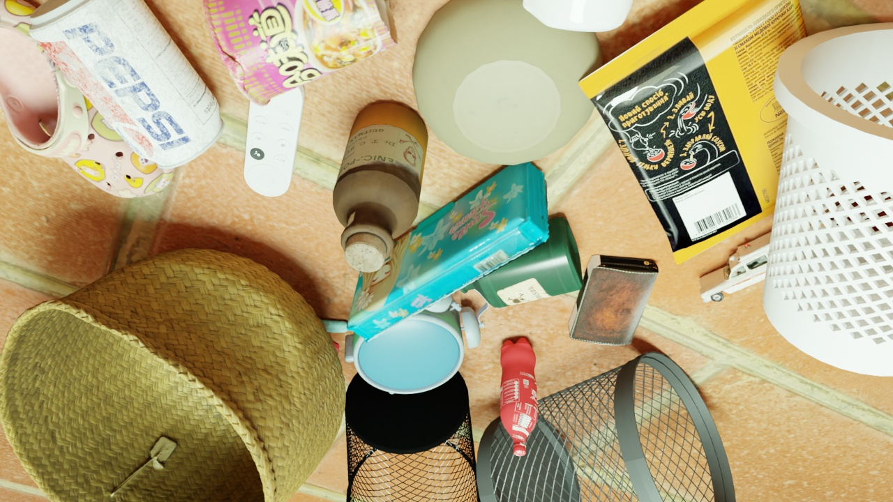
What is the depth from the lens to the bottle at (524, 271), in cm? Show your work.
Edge pixels: (465, 292), (559, 216)
Real span across the view ≈ 11.9 cm
Apparent span = √((559 - 465)² + (292 - 216)²) = 121 px
Focal length ≈ 640 px
Distance = focal length · real span / apparent span = 640 · 11.9 / 121 = 62.9 cm
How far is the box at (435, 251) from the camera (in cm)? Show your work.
Edge pixels: (350, 310), (546, 192)
Real span across the view ≈ 21.5 cm
Apparent span = √((546 - 350)² + (310 - 192)²) = 229 px
Distance = focal length · real span / apparent span = 640 · 21.5 / 229 = 60.1 cm
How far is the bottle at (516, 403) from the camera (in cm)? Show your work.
Edge pixels: (521, 336), (521, 456)
Real span across the view ≈ 13.5 cm
Apparent span = 456 - 336 = 120 px
Distance = focal length · real span / apparent span = 640 · 13.5 / 120 = 72.0 cm
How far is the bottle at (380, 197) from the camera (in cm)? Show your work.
Edge pixels: (389, 101), (365, 272)
Real span across the view ≈ 13.8 cm
Apparent span = √((389 - 365)² + (272 - 101)²) = 173 px
Distance = focal length · real span / apparent span = 640 · 13.8 / 173 = 51.1 cm
